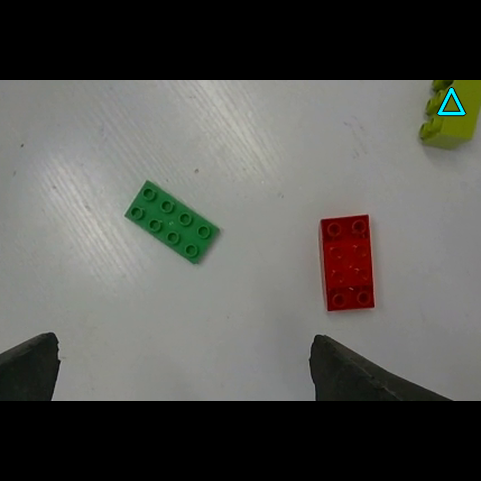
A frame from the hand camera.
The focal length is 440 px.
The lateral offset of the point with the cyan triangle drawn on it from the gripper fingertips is 159mm right.
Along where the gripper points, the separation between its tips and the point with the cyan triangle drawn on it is 180mm.
